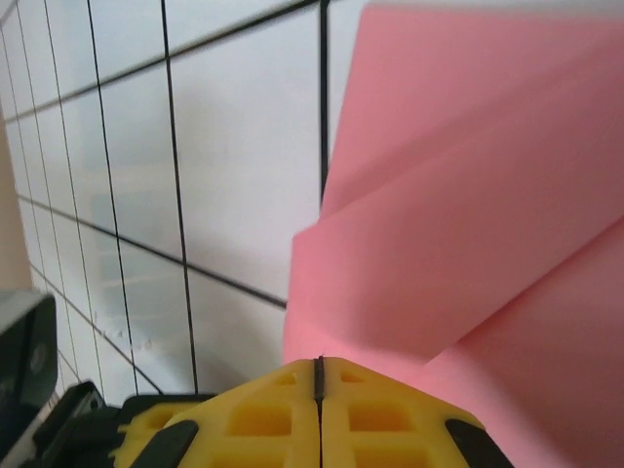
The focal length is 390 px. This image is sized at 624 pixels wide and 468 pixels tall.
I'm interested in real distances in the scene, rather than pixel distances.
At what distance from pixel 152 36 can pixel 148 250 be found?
11.7 centimetres

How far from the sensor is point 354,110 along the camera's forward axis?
10.8cm

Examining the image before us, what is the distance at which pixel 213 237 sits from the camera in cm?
17.5

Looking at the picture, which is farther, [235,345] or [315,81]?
[235,345]

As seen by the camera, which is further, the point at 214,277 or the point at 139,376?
the point at 139,376

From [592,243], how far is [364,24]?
0.076 meters

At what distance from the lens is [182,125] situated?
6.99 inches

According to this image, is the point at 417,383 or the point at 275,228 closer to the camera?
the point at 417,383

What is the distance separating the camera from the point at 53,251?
434 millimetres

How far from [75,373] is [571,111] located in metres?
0.545

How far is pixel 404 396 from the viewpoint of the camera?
70mm

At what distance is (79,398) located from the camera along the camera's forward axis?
180 mm

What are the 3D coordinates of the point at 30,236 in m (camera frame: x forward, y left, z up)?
(0.531, 0.391, 0.002)

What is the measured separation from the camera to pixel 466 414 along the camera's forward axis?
2.53 inches

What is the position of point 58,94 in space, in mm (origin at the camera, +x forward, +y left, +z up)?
(317, 211, 120)

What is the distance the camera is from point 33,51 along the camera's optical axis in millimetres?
351

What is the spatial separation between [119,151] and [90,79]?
0.062 meters
